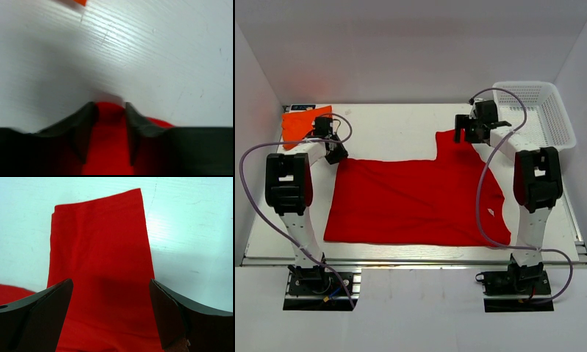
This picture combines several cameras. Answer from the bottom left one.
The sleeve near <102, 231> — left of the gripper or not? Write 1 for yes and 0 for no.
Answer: 1
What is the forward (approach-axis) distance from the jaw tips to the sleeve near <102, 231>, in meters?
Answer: 0.078 meters.
